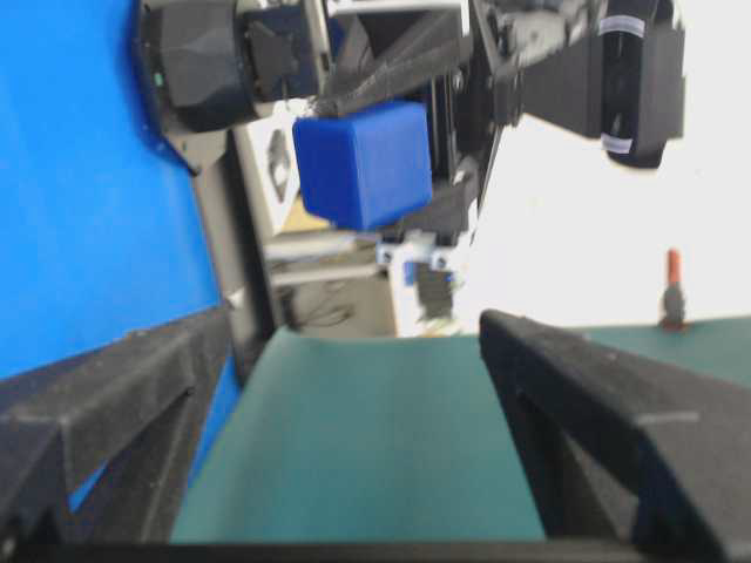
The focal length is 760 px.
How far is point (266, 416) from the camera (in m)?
0.839
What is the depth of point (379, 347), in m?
0.955
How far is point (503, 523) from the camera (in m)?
0.649
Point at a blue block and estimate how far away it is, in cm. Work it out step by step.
Pixel: (362, 162)
Endpoints: (300, 178), (430, 158)
Apparent size = √((430 - 300)² + (178 - 158)²) = 132 px
True size ≈ 5.1 cm
Distance = focal length × true size / apparent size = 760 × 5.1 / 132 = 29.4 cm
